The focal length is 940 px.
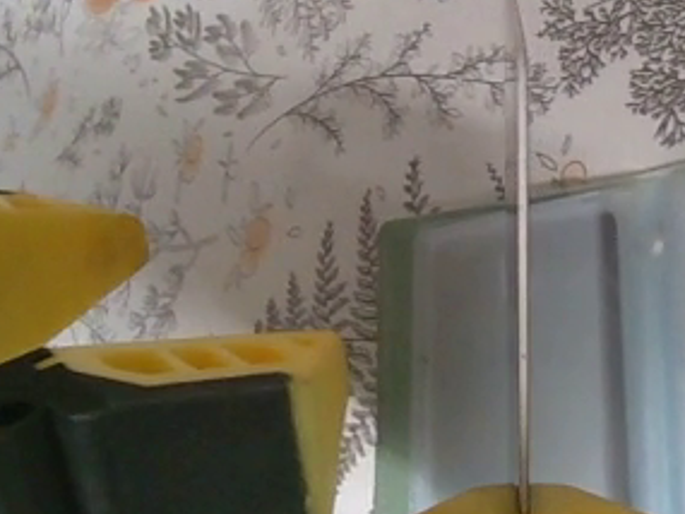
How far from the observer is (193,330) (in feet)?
1.088

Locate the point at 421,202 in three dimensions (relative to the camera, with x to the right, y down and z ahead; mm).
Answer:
(22, -15, 257)

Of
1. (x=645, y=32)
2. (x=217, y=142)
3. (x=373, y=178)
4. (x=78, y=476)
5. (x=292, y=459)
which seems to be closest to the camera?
(x=78, y=476)

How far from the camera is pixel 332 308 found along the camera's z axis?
0.278 meters

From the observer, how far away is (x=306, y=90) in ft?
1.011

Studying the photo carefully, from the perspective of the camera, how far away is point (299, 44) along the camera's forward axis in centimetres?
31.6

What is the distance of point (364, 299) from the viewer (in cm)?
26.8

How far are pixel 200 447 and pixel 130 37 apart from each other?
291mm

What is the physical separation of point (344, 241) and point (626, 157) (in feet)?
0.320

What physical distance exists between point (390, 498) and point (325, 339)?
0.237 feet

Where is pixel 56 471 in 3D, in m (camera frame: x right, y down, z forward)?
(-0.041, 0.031, 0.150)

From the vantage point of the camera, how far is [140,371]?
0.165 meters

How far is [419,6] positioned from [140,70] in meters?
0.164

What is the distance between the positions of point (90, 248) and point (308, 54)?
0.310 ft

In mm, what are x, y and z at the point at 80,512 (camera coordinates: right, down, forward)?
(-38, 38, 153)

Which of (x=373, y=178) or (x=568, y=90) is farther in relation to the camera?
(x=373, y=178)

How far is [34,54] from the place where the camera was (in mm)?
490

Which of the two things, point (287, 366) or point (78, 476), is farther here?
point (287, 366)

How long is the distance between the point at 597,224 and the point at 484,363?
4.5 centimetres

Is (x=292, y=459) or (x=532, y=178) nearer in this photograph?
(x=292, y=459)

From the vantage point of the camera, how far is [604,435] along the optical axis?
0.199m

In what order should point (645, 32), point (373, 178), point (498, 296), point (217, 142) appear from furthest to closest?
point (217, 142) → point (373, 178) → point (498, 296) → point (645, 32)

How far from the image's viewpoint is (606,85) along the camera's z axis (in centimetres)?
21.5
